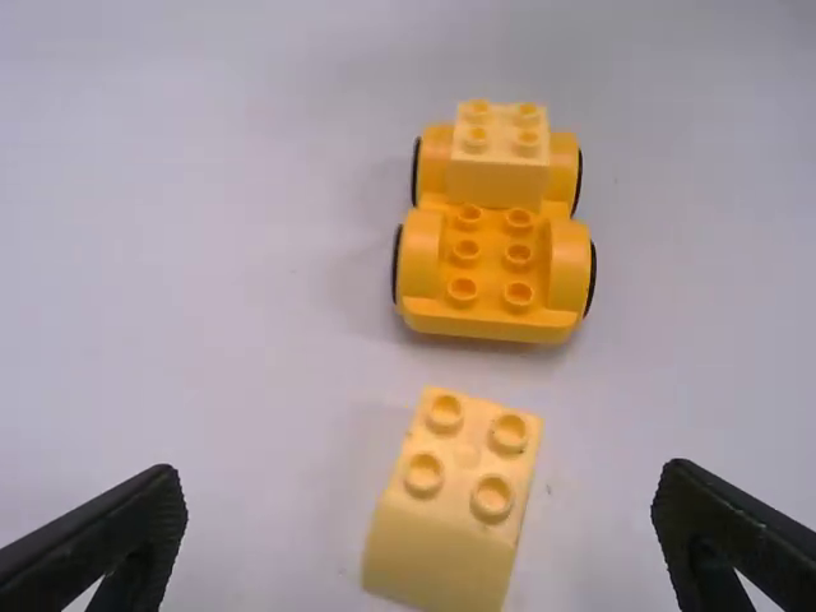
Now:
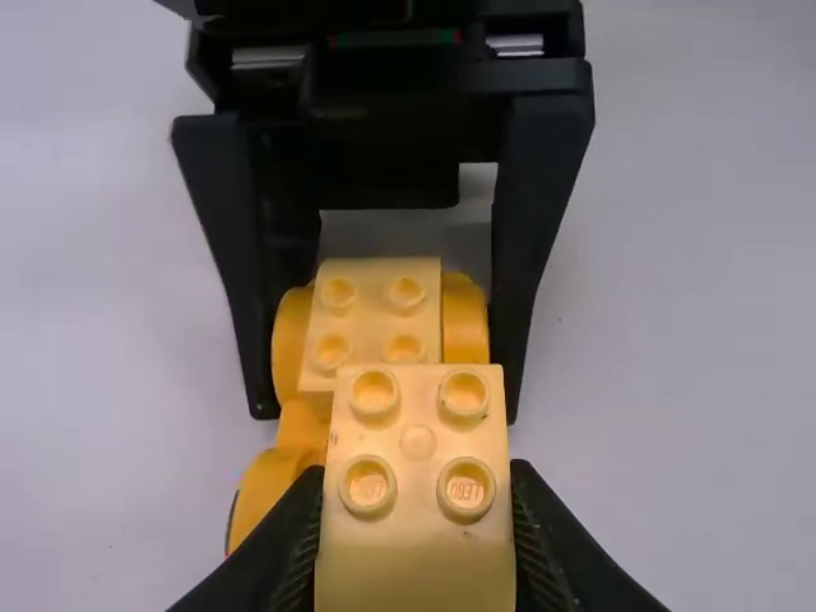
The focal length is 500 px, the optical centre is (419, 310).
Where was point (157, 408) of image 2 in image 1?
[318, 201]
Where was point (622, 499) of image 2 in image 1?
[670, 283]
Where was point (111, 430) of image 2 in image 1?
[283, 210]
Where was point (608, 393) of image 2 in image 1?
[662, 225]
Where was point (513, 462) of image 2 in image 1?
on the gripper
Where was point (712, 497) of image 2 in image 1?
[736, 289]
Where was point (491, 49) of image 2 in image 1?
out of view
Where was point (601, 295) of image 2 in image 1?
[658, 170]
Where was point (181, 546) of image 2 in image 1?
[342, 277]
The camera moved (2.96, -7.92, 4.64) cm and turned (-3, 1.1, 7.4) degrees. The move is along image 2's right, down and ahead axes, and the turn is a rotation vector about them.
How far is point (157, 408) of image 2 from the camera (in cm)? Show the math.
In image 1: (318, 201)
Lens distortion: small
Corrected for the turn = (318, 201) rotated by (3, -1.1, -7.4) degrees = (292, 188)
Disparity in y = 188 − 408 = -220 px
Pixels from centre = 188 − 310 = -122 px
Depth = (focal length × move down − pixels from centre × move ahead) ÷ disparity = (500 × (-7.92) − (-122) × 4.64) ÷ (-220) = (-3960 − (-566.08)) ÷ (-220) = -3393.92 ÷ (-220) = 15.4 cm
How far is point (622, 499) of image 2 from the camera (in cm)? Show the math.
In image 1: (670, 283)
Lens distortion: small
Corrected for the turn = (670, 283) rotated by (3, -1.1, -7.4) degrees = (652, 226)
Disparity in y = 226 − 499 = -273 px
Pixels from centre = 226 − 310 = -84 px
Depth = (focal length × move down − pixels from centre × move ahead) ÷ disparity = (500 × (-7.92) − (-84) × 4.64) ÷ (-273) = (-3960 − (-389.76)) ÷ (-273) = -3570.24 ÷ (-273) = 13.1 cm
